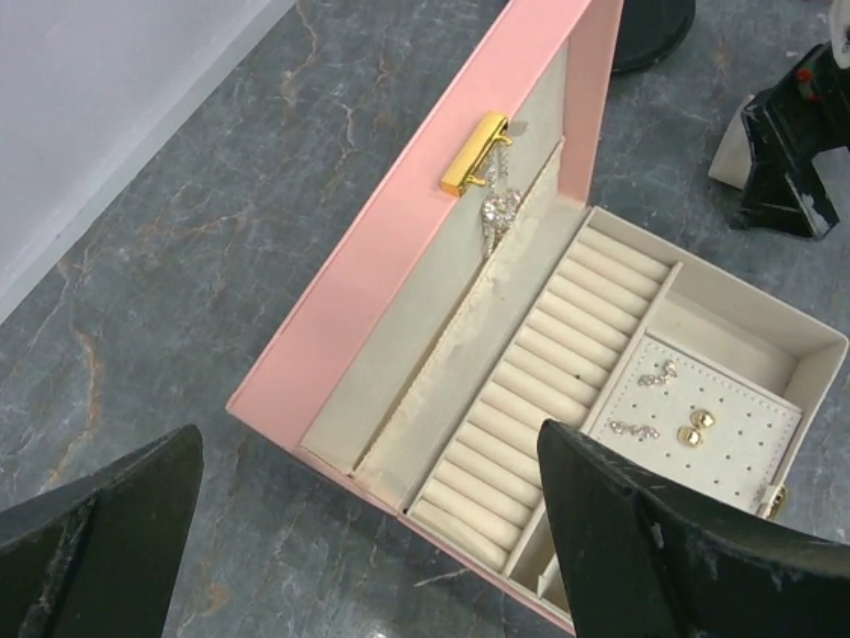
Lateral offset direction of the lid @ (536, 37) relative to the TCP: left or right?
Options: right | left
right
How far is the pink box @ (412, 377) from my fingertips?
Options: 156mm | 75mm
156mm
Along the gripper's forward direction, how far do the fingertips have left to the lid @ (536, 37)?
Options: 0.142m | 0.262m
0.142m
